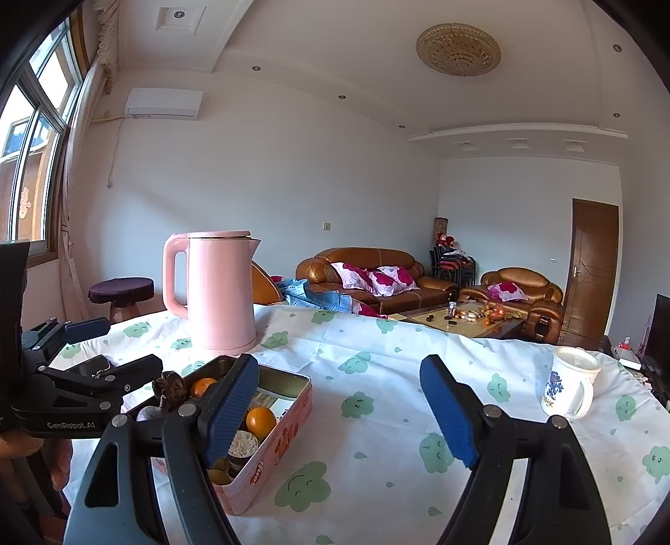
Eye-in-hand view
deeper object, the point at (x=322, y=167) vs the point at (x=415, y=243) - The point at (x=415, y=243).
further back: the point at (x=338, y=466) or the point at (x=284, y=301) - The point at (x=284, y=301).
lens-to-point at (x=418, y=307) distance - 2.8 metres.
